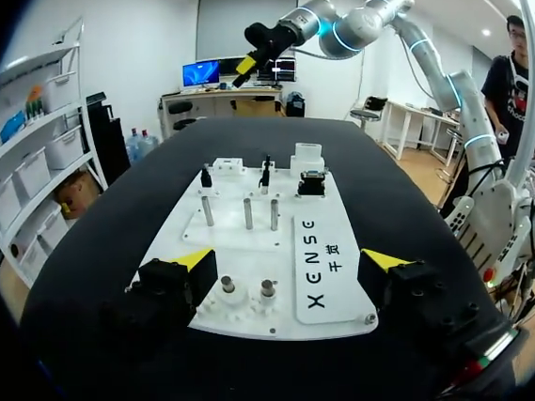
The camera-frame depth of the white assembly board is 8 inches.
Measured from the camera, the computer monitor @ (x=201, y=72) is 98 inches away.
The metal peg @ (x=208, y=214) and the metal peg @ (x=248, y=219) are 2 inches apart.
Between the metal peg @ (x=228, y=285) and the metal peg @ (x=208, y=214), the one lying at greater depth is the metal peg @ (x=208, y=214).
